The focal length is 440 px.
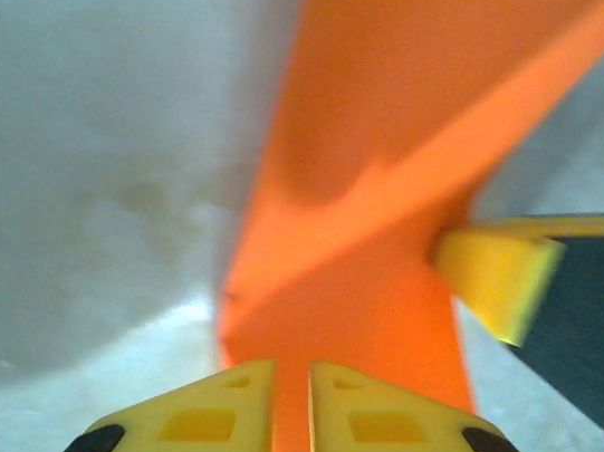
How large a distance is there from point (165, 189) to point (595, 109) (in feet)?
0.615

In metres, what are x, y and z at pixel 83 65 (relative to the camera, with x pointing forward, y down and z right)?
(0.079, -0.030, -0.040)

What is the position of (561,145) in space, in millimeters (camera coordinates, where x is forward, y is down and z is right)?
(183, -33, 107)

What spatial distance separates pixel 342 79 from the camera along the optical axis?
0.361 feet

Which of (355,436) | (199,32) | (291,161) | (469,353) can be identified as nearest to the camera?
(355,436)

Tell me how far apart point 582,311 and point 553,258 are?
1.6 cm

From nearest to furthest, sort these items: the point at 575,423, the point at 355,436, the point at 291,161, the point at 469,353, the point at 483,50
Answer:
the point at 355,436 < the point at 291,161 < the point at 483,50 < the point at 469,353 < the point at 575,423

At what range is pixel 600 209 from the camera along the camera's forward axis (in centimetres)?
22.1

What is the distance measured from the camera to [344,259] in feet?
0.425

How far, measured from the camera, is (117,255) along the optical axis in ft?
0.306

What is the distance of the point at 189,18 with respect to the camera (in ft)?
0.286

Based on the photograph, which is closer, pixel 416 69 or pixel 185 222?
pixel 185 222

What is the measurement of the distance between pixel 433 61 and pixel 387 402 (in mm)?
94

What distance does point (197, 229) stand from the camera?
0.334 ft

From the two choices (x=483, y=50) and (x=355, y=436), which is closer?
(x=355, y=436)

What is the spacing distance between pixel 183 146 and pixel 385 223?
0.067 m

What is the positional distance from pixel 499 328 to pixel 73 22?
131mm

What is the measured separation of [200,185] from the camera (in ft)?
0.325

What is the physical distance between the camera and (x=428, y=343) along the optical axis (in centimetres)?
16.5

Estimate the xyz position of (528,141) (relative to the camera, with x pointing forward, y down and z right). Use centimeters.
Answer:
(16.8, -3.2, 8.6)

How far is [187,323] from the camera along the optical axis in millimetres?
108

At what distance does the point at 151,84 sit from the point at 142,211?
0.027 meters

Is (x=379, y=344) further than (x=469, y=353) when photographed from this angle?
No
